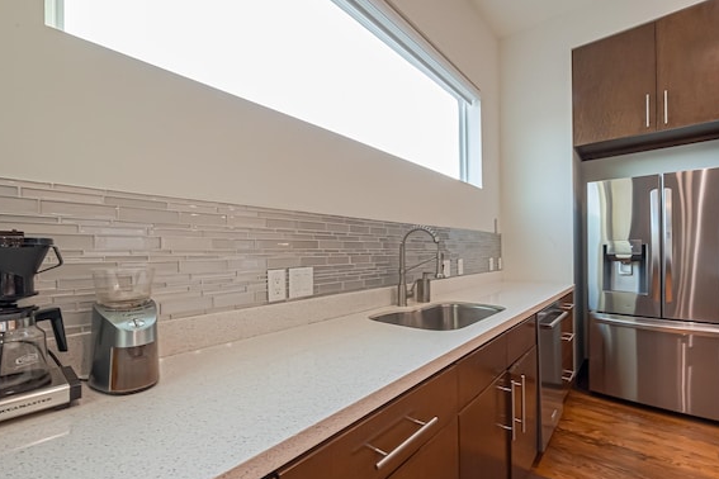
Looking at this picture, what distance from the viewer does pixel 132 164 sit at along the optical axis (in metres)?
0.83

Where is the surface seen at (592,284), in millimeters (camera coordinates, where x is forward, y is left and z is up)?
(2297, -1673, -327)

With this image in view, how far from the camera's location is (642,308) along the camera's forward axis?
2.11 m

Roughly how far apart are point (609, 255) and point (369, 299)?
1.85 metres

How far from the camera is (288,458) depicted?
1.53ft

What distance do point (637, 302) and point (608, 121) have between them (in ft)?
4.27

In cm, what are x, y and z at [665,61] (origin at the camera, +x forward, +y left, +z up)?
(216, -203, 117)

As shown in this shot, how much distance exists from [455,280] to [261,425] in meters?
1.81

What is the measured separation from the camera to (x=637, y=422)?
77.3 inches

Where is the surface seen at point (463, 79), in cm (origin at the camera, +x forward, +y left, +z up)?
(238, -75, 114)

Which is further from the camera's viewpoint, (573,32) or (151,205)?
(573,32)

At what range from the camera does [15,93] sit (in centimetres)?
69

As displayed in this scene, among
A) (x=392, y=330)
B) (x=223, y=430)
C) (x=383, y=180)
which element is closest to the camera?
(x=223, y=430)

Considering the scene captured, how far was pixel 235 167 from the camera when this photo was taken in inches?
40.5

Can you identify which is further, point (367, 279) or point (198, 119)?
point (367, 279)

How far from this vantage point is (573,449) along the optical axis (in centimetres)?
172

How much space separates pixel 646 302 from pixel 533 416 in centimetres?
133

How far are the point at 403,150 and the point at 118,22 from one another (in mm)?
1370

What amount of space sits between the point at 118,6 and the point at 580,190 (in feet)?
10.1

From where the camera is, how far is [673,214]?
6.62 feet

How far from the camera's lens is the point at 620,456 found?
1637 mm

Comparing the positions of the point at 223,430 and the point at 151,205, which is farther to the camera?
the point at 151,205

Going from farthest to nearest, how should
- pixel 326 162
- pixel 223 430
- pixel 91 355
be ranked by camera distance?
1. pixel 326 162
2. pixel 91 355
3. pixel 223 430
